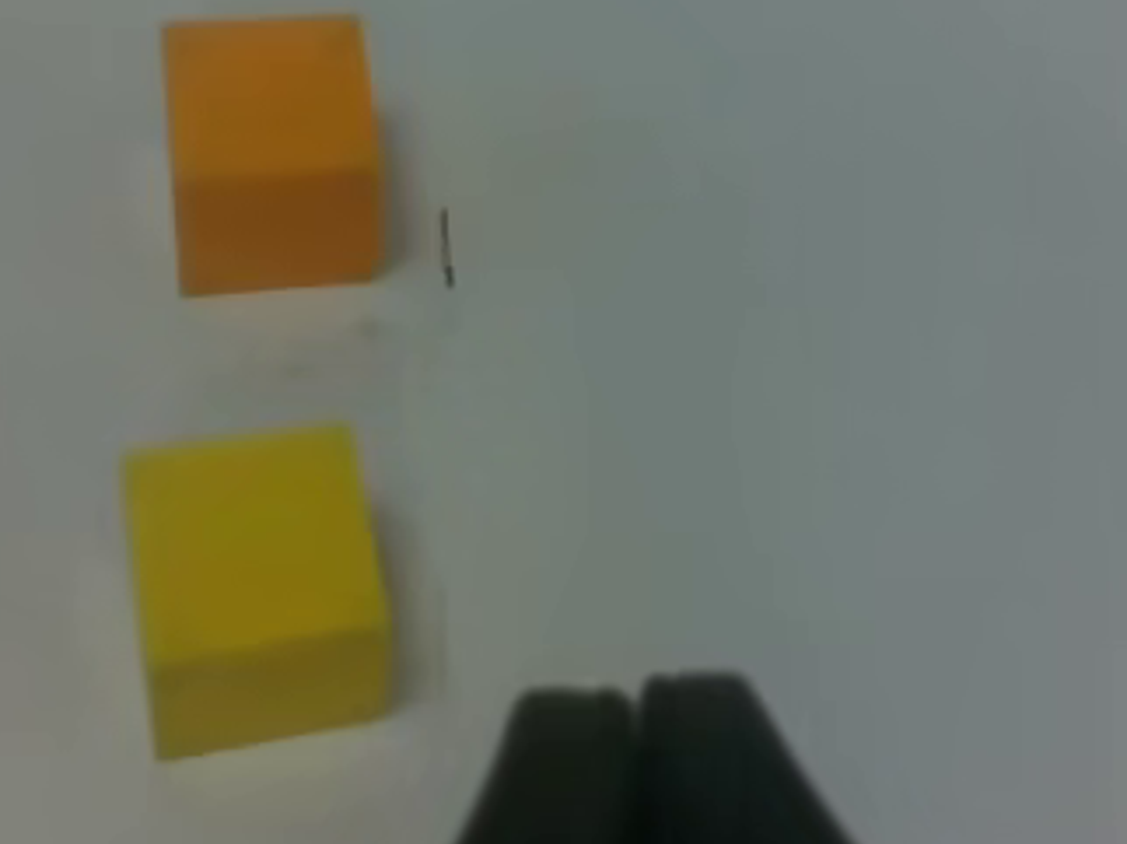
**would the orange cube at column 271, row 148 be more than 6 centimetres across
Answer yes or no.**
No.

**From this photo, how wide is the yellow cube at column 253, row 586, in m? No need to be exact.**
Roughly 0.04 metres.

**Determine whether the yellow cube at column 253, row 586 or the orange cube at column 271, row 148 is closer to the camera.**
The yellow cube is closer.

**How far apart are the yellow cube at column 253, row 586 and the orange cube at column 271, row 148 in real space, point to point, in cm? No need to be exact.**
~9 centimetres

